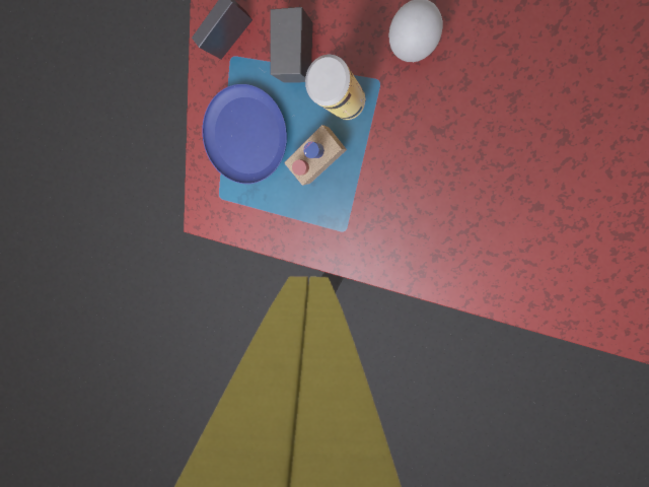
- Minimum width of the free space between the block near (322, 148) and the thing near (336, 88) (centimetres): 2.2
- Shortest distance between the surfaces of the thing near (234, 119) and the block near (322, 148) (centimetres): 1.6
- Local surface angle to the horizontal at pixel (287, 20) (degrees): 0
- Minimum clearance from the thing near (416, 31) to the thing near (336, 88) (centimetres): 5.8
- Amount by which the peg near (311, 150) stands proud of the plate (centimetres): 2.9
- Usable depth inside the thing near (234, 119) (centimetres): 1.1
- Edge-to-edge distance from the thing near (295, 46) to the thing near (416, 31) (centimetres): 11.9
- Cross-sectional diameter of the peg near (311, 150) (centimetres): 2.3
